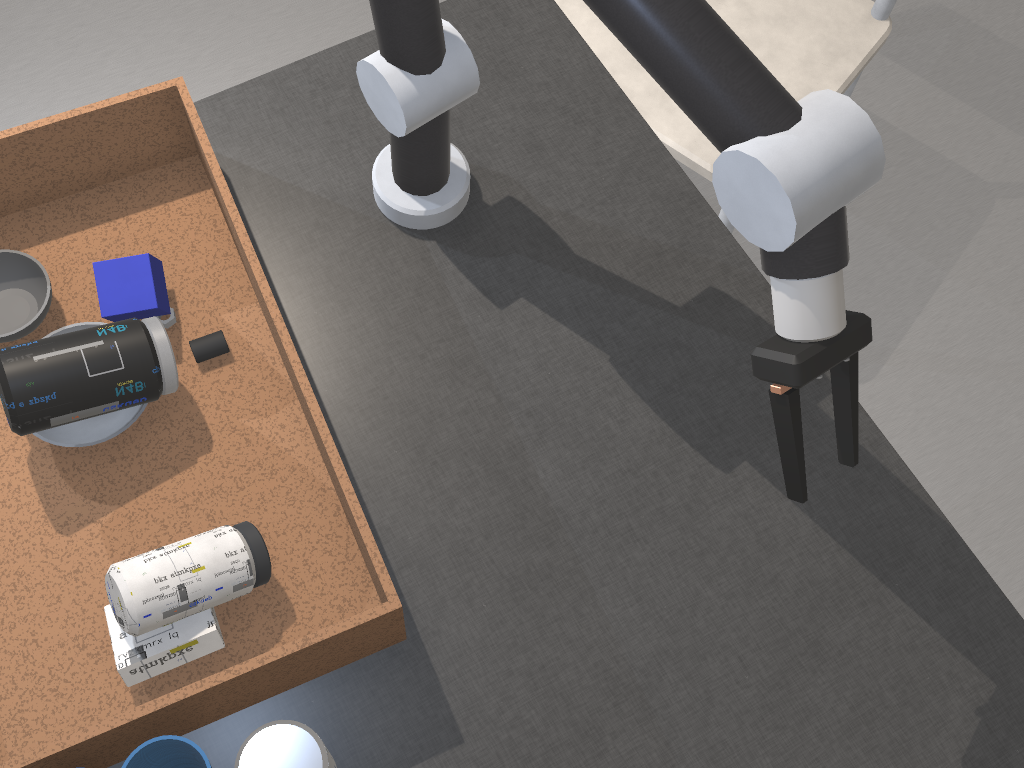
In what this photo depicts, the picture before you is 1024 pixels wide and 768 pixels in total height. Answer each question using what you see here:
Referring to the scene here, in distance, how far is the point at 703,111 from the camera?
810 millimetres

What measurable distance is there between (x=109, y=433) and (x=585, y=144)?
0.606 metres

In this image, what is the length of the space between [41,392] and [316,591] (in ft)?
1.001

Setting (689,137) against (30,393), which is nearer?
(30,393)

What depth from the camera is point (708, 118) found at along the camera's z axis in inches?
31.91

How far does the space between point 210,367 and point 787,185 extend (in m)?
0.650

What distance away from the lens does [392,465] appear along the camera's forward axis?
3.803 feet

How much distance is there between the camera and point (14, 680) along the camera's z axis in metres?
1.050

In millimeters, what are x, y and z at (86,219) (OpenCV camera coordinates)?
(-456, -176, 1257)

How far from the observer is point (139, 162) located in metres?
1.271

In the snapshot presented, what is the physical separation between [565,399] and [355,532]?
263 millimetres

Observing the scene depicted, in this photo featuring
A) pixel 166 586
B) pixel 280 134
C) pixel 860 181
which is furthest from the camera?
pixel 280 134

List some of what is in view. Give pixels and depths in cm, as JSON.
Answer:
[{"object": "jar", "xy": [85, 374], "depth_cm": 105.4}]

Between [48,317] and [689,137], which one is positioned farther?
[689,137]

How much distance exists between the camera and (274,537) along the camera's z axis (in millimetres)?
1119

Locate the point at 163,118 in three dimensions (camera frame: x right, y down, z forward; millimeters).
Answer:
(-365, -278, 1228)

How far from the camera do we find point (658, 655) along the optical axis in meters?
1.092

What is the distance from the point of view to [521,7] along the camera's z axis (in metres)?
1.418
